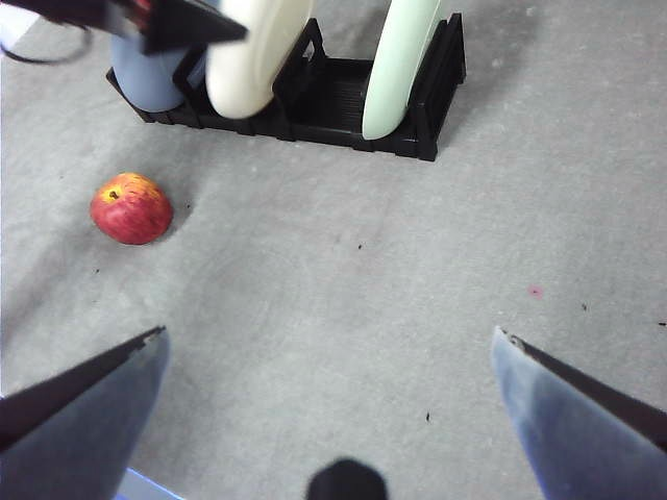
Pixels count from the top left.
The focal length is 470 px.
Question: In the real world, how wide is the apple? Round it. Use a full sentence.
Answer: In reality, the apple is 3 inches wide.

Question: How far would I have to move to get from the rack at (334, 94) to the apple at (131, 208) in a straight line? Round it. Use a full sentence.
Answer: In the real scene, the rack and the apple are separated by 10 inches, point to point.

